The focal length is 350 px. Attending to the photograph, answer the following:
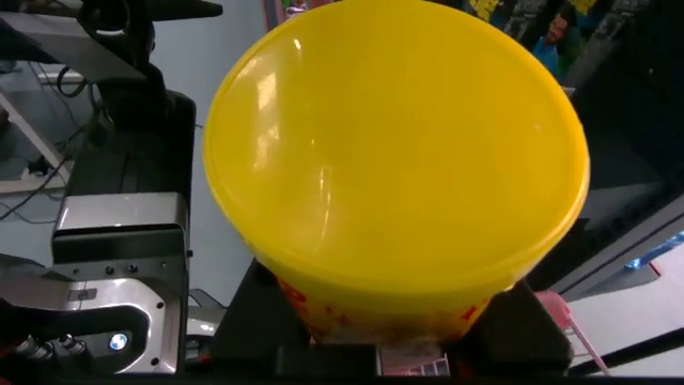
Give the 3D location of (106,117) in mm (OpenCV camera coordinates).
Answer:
(-356, -116, 525)

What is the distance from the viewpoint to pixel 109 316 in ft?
1.32

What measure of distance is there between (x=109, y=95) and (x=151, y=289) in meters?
0.28

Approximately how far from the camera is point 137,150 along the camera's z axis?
52.3 centimetres

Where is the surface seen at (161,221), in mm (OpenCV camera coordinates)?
(-239, 38, 465)

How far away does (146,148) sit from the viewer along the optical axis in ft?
1.73

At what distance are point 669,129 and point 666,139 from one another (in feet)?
0.03

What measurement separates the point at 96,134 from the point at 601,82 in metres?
0.70

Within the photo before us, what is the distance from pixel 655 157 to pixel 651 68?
0.320ft

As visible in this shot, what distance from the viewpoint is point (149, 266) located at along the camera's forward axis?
45.3cm

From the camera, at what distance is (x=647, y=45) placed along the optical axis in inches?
14.93

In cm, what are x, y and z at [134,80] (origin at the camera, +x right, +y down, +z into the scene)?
(-28.6, -15.6, 47.9)

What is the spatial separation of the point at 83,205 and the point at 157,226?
98 millimetres

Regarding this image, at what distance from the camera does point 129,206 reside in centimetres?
46.7

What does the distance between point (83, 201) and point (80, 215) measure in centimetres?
2.5

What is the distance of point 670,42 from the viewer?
0.36m

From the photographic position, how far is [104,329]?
0.40 m

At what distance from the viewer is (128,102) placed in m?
0.50
